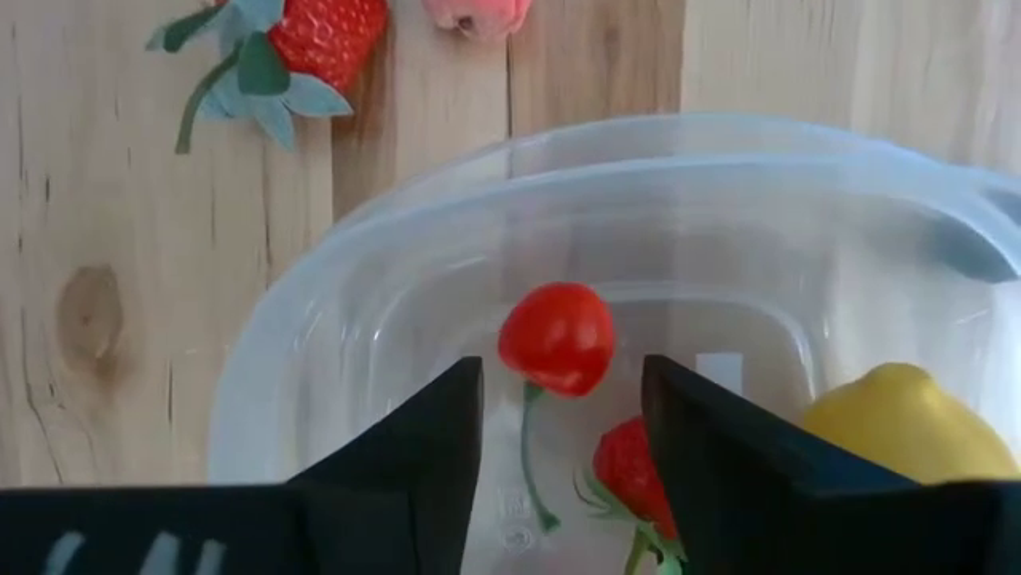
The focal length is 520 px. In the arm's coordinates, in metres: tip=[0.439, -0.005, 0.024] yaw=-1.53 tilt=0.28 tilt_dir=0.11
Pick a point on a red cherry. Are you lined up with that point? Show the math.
Red cherry: pixel (555, 337)
Going straight down, the gripper lands at: (561, 364)
Offset right in the image: about -0.001 m
Offset up in the image: about 0.007 m
Image right, in the arm's axes = (cos(yaw), sin(yaw)) = (cos(-1.53), sin(-1.53)) = (0.041, -0.999)
Image up, in the arm's axes = (-sin(yaw), cos(yaw)) = (0.999, 0.041)
Move = offset right * image right + offset up * image up = -0.001 * (0.041, -0.999) + 0.007 * (0.999, 0.041) = (0.007, 0.001) m
Target = tip + move = (0.439, -0.005) + (0.007, 0.001) = (0.446, -0.004) m
Distance to move = sqrt(0.007^2 + 0.001^2) = 0.007 m
Lined up (within 0.02 m)? 0.007 < 0.02, so yes
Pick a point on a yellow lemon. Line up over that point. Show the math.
Yellow lemon: pixel (894, 424)
Going straight down, the gripper lands at: (561, 364)
Offset right in the image: about 0.059 m
Offset up in the image: about -0.003 m
Image right, in the arm's axes = (cos(yaw), sin(yaw)) = (cos(-1.53), sin(-1.53)) = (0.041, -0.999)
Image up, in the arm's axes = (-sin(yaw), cos(yaw)) = (0.999, 0.041)
Move = offset right * image right + offset up * image up = 0.059 * (0.041, -0.999) + (-0.003) * (0.999, 0.041) = (-0.001, -0.059) m
Target = tip + move = (0.439, -0.005) + (-0.001, -0.059) = (0.438, -0.064) m
Distance to move = sqrt((-0.001)^2 + (-0.059)^2) = 0.059 m
Lined up before the move (within 0.02 m)? 0.059 >= 0.02, so no
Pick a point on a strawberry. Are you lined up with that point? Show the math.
Strawberry: pixel (629, 470)
Going straight down, the gripper lands at: (561, 364)
Offset right in the image: about 0.018 m
Offset up in the image: about -0.028 m
Image right, in the arm's axes = (cos(yaw), sin(yaw)) = (cos(-1.53), sin(-1.53)) = (0.041, -0.999)
Image up, in the arm's axes = (-sin(yaw), cos(yaw)) = (0.999, 0.041)
Move = offset right * image right + offset up * image up = 0.018 * (0.041, -0.999) + (-0.028) * (0.999, 0.041) = (-0.027, -0.019) m
Target = tip + move = (0.439, -0.005) + (-0.027, -0.019) = (0.412, -0.024) m
Distance to move = sqrt((-0.027)^2 + (-0.019)^2) = 0.033 m
Lined up (within 0.02 m)? 0.033 >= 0.02, so no
